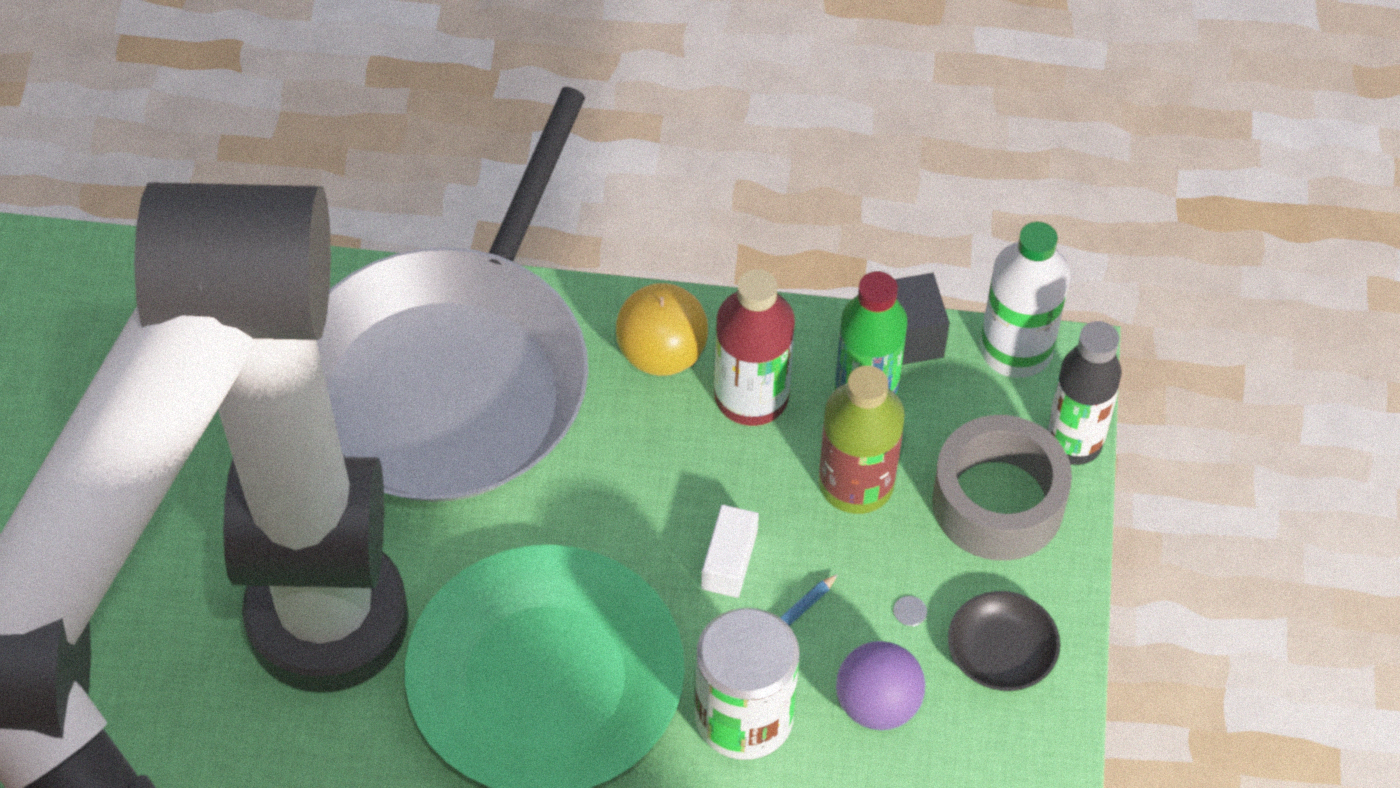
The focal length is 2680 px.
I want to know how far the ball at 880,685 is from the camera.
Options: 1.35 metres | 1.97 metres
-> 1.97 metres
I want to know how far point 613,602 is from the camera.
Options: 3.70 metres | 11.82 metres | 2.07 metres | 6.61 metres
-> 2.07 metres
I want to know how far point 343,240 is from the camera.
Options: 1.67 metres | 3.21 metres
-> 3.21 metres
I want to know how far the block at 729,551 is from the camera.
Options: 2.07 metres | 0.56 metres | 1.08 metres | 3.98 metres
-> 2.07 metres
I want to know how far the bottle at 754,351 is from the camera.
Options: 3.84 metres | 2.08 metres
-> 2.08 metres
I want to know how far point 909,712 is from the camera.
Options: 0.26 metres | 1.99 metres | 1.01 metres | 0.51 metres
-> 1.99 metres
